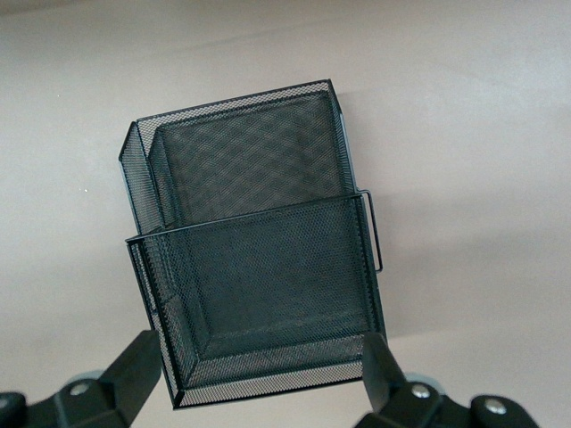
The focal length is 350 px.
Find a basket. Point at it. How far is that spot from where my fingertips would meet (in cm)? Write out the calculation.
Where the fingertips would meet: at (265, 341), depth ~ 16.4 cm
Basket: at (251, 251), depth ~ 50.5 cm
Forward = object depth - fingertip depth = 50.5 - 16.4 = 34.1 cm
Right of the fingertips ~ -4.3 cm
Down from the fingertips ~ -0.6 cm
Distance = sqrt(forward**2 + right**2 + down**2) = sqrt(34.1**2 + (-4.3)**2 + (-0.6)**2) = 34.4 cm
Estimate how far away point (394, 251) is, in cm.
50.2
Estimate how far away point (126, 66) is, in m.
0.48
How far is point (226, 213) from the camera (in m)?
0.50
